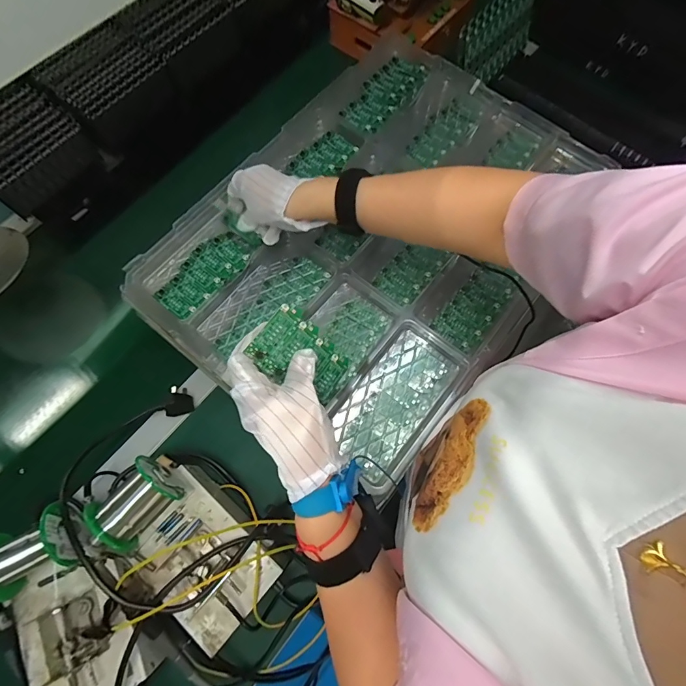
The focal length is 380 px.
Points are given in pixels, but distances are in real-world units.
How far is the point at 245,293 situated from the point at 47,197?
1.472 ft

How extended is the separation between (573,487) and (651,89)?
97.4 cm

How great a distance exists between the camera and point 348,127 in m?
0.551

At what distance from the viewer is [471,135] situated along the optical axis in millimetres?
547

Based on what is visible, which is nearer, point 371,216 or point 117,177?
point 371,216

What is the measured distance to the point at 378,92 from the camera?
572mm

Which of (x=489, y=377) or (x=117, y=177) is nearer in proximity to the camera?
(x=489, y=377)

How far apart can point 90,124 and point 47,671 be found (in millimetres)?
753

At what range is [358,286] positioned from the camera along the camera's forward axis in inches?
18.43

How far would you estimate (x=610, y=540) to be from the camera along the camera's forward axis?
0.171 m

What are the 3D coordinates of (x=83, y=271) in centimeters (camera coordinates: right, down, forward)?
(-50.1, -13.8, 74.1)

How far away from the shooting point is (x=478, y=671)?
180mm

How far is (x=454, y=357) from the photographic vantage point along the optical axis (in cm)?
45.0

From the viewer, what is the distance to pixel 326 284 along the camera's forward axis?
0.485 meters

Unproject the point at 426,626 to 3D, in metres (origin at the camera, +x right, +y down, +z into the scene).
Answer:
(0.047, 0.161, 0.217)

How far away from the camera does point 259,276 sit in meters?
0.483

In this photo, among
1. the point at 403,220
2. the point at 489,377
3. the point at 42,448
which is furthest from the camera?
the point at 42,448

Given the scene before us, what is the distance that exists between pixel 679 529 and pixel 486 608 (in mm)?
94

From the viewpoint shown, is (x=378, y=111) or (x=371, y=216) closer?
(x=371, y=216)

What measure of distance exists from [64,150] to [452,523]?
2.541ft

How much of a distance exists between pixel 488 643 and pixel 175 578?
0.370m

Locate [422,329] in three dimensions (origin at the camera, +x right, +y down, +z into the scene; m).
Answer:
(0.094, -0.016, 0.453)

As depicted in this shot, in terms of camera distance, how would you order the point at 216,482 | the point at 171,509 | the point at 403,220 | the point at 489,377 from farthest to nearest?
1. the point at 216,482
2. the point at 171,509
3. the point at 403,220
4. the point at 489,377
